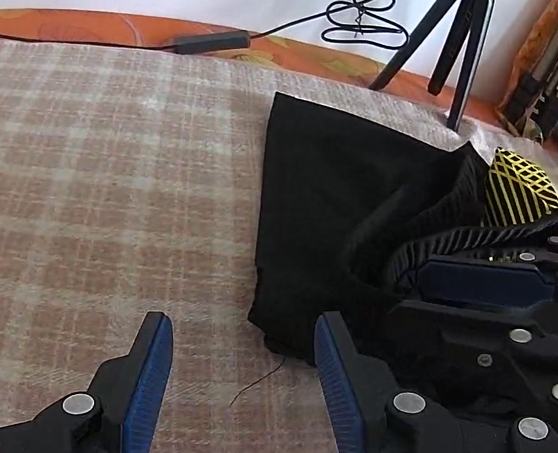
Which one is closer up, the checked blanket located at (x=10, y=203) or the small tripod located at (x=460, y=30)? -> Looks like the checked blanket.
Which one is closer up, the spot at pixel (x=349, y=75) or the spot at pixel (x=298, y=263)? -> Looks like the spot at pixel (x=298, y=263).
Which one is closer up, the spot at pixel (x=111, y=4) or the spot at pixel (x=211, y=281)? -> Looks like the spot at pixel (x=211, y=281).
Which one is closer up, the spot at pixel (x=177, y=268) or the spot at pixel (x=354, y=45)? -> Looks like the spot at pixel (x=177, y=268).
Is the spot at pixel (x=350, y=5) in excess of 47 centimetres from the lens? -> no
Next, the distance between the small tripod located at (x=460, y=30) and the checked blanket located at (x=10, y=203). -> roughly 42.6 centimetres
Please estimate how far the spot at pixel (x=111, y=4) lies from the spot at pixel (x=349, y=75). -> My estimate is 26.3 centimetres.
how far is it the spot at pixel (x=298, y=263) to the spot at pixel (x=354, y=45) -> About 33.7 centimetres apart.
